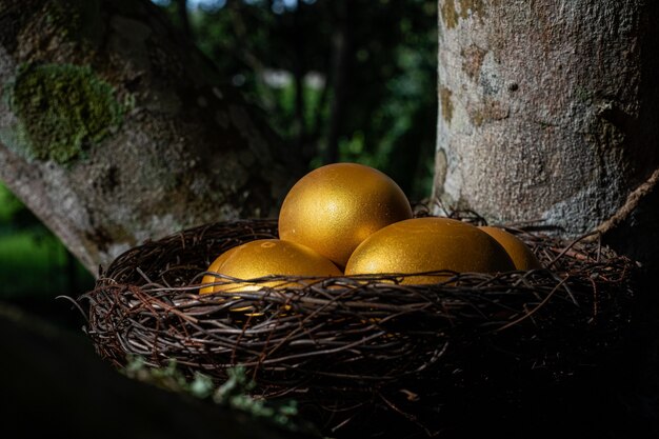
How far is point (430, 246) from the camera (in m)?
0.368
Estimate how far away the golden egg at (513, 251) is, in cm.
39.7
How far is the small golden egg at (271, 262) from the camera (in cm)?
37.5
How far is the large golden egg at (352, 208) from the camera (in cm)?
40.2
